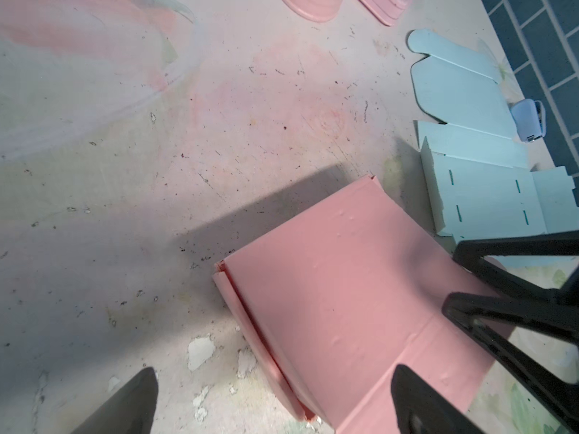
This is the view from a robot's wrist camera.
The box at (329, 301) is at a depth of 152 millimeters.
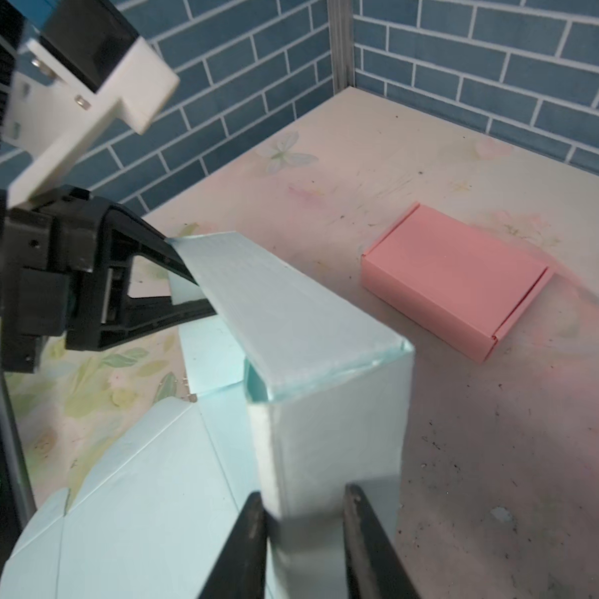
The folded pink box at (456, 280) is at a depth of 329 millimeters.
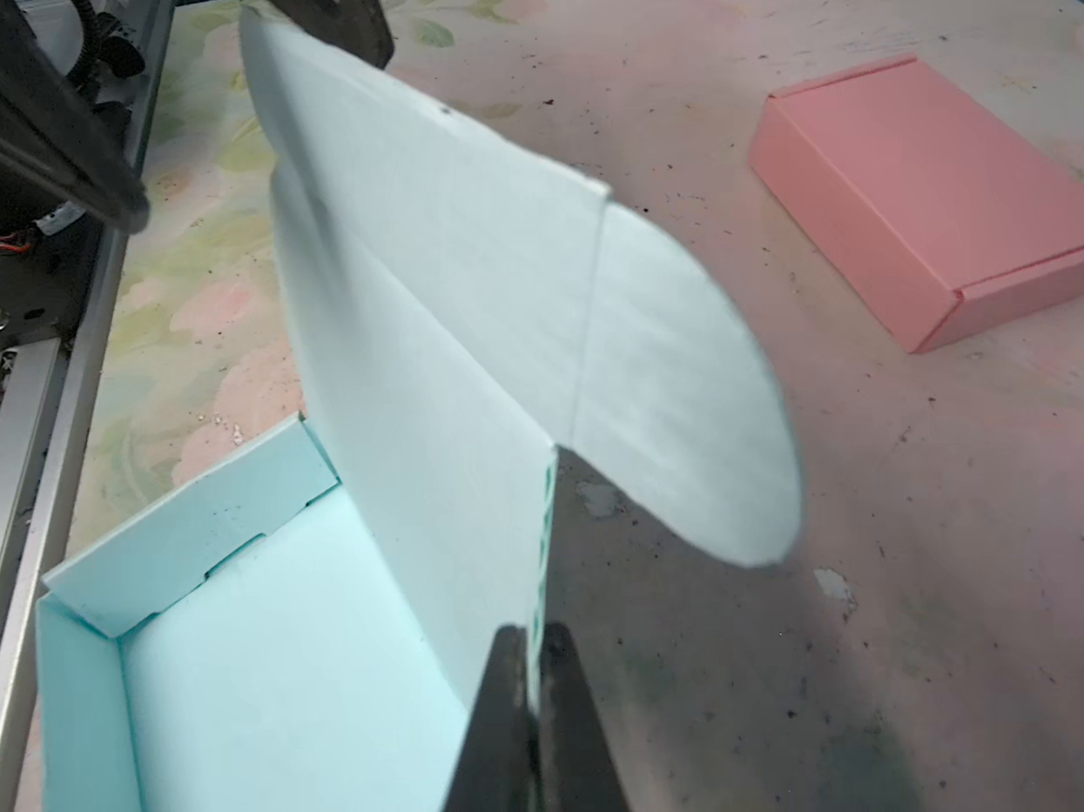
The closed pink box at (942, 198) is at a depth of 288 millimeters.
